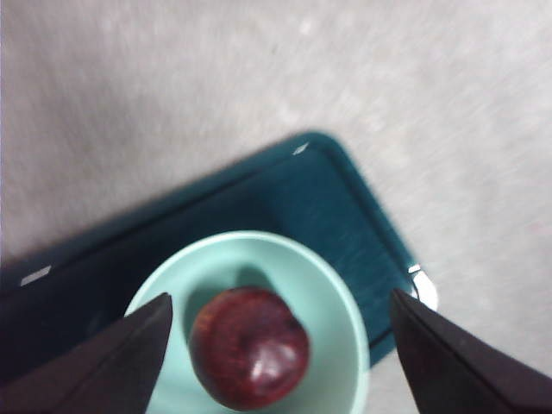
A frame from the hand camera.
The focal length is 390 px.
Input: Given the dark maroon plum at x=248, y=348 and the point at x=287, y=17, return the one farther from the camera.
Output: The point at x=287, y=17 is deeper.
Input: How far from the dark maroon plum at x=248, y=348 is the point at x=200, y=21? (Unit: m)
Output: Close to 0.25 meters.
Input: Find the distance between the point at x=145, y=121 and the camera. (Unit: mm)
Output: It's 270 millimeters away.
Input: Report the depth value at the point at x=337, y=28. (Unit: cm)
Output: I'd estimate 35 centimeters.
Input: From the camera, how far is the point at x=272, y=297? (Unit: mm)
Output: Estimated at 214 millimeters.
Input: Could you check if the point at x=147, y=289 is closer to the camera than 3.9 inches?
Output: no
